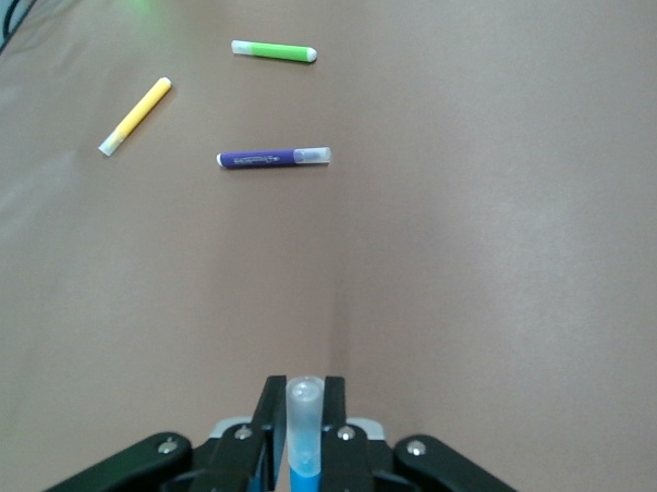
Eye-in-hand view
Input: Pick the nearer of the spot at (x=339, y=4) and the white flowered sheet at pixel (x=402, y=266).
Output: No white flowered sheet in view, so I can't say.
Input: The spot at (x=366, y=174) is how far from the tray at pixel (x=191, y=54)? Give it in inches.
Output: I don't see the tray anywhere in the frame.
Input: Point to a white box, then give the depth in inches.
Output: This photo doesn't show any white box.
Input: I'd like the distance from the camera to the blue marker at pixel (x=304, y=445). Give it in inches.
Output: about 6.1 inches
